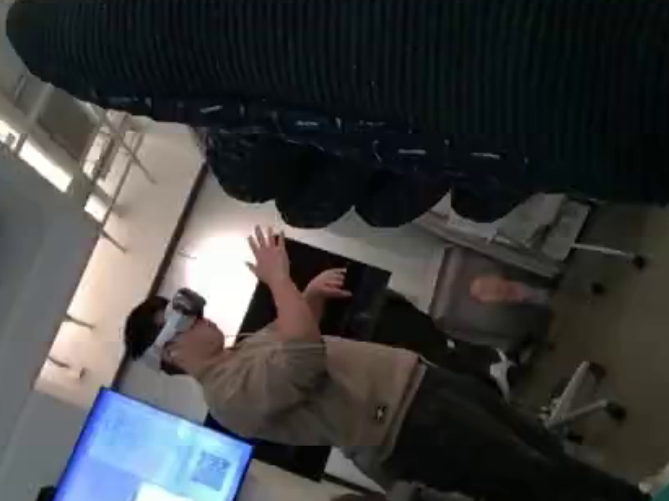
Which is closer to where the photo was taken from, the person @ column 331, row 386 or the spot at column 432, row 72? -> the spot at column 432, row 72
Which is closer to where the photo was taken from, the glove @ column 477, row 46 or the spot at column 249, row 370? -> the glove @ column 477, row 46
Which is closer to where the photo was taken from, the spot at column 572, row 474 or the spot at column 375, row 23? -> the spot at column 375, row 23
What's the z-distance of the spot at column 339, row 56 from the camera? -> 89 millimetres
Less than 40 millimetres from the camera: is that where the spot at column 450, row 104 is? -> nope
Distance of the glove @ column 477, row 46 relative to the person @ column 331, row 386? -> 1384 millimetres
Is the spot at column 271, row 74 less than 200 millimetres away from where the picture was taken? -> yep
